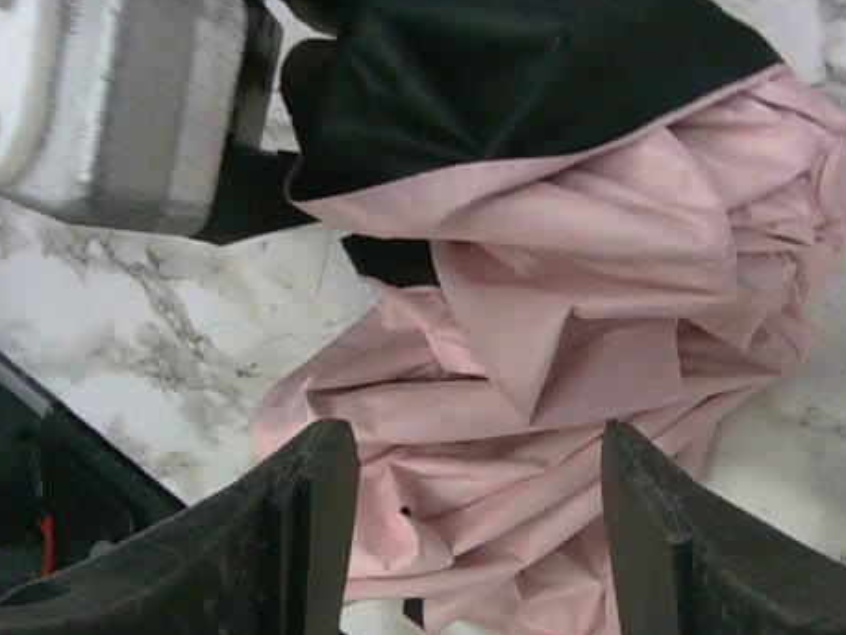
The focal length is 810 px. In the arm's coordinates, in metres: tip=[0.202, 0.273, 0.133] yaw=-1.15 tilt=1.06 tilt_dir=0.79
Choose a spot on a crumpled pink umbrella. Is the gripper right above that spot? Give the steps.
Crumpled pink umbrella: pixel (585, 315)
Where the gripper would land: (701, 420)
Offset right in the image: about 0.009 m (measured in the arm's xy plane; from this camera angle, the point appears left of the landing spot)
Offset up in the image: about 0.025 m
Image right, in the arm's axes = (cos(yaw), sin(yaw)) = (cos(-1.15), sin(-1.15)) = (0.408, -0.913)
Image up, in the arm's axes = (-sin(yaw), cos(yaw)) = (0.913, 0.408)
Move = offset right * image right + offset up * image up = 0.009 * (0.408, -0.913) + 0.025 * (0.913, 0.408) = (0.026, 0.002) m
New position = tip + move = (0.202, 0.273) + (0.026, 0.002) = (0.228, 0.275) m
Distance to move = sqrt(0.026^2 + 0.002^2) = 0.026 m
Lined up (within 0.02 m)? 0.026 >= 0.02, so no
